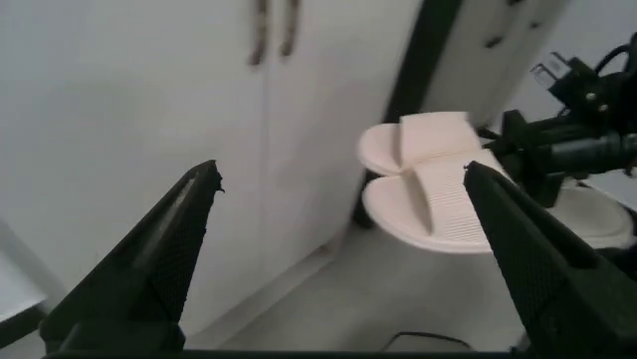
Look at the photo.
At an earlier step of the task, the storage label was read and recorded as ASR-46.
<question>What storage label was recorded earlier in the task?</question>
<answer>The recorded storage label was ASR-46.</answer>
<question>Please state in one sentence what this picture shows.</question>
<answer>The picture shows white slippers held up by a black mechanical device in front of pale cabinets, with dark gripper fingers in the foreground.</answer>
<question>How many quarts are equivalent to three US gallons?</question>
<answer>Three US gallons are equivalent to twelve quarts.</answer>
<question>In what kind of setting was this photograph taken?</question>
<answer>Indoors, beside white cabinets.</answer>
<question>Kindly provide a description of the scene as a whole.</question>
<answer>Two dark gripper fingers extend into the view from the lower left and lower right. On the right, a black mechanical device appears to hold white slippers above a pale floor. White cabinet doors with handles occupy much of the background, and the lighting is rather dim.</answer>
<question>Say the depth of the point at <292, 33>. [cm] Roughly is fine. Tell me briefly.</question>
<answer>Approximately 36 centimetres.</answer>
